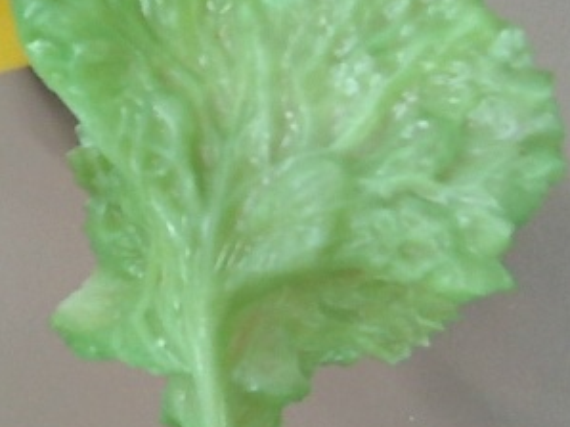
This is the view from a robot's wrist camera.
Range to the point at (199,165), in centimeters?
around 16.3 cm
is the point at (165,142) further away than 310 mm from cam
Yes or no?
no
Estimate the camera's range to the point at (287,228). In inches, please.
around 6.3 in
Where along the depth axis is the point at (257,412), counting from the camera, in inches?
around 6.9 in
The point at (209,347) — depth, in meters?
around 0.170 m
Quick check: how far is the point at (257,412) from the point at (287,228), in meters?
around 0.047 m
